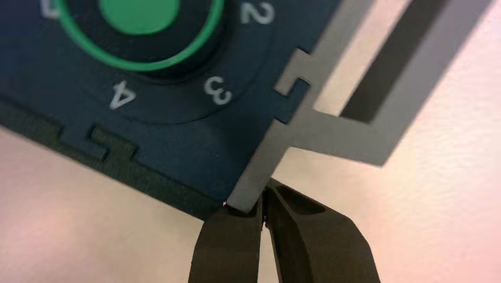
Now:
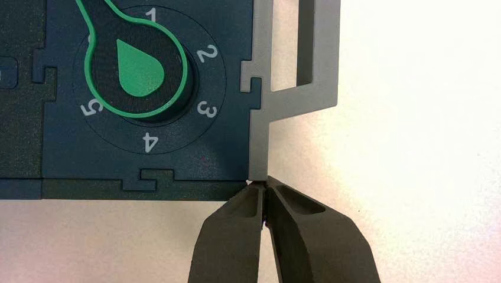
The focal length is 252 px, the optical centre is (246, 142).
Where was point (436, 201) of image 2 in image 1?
out of view
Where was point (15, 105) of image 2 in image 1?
out of view
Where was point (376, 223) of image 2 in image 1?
[438, 133]
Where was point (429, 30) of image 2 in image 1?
out of view
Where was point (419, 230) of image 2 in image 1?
[490, 144]
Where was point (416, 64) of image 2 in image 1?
out of view
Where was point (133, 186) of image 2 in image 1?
moved
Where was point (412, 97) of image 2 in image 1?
out of view
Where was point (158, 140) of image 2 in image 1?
moved
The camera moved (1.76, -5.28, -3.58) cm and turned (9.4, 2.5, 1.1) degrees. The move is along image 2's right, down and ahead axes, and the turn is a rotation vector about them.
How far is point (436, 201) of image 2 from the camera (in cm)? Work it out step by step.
Match in image 1: out of view, so can't triangulate
Estimated depth ≈ 23.3 cm
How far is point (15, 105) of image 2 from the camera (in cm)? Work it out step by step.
Match in image 1: out of view, so can't triangulate
Estimated depth ≈ 11.8 cm
